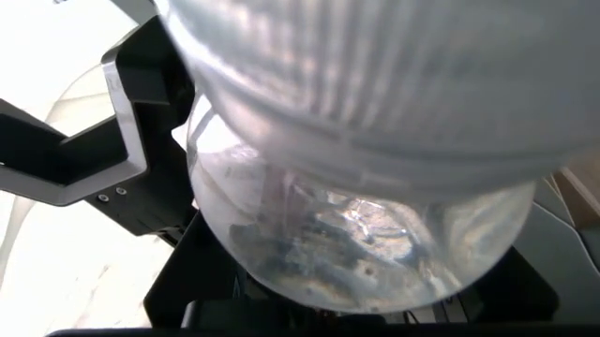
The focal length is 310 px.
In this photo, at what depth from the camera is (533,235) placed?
3.550ft

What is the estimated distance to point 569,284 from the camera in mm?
950

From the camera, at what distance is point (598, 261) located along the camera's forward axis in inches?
37.08

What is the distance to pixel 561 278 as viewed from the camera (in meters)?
0.97

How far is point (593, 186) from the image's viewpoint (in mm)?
460
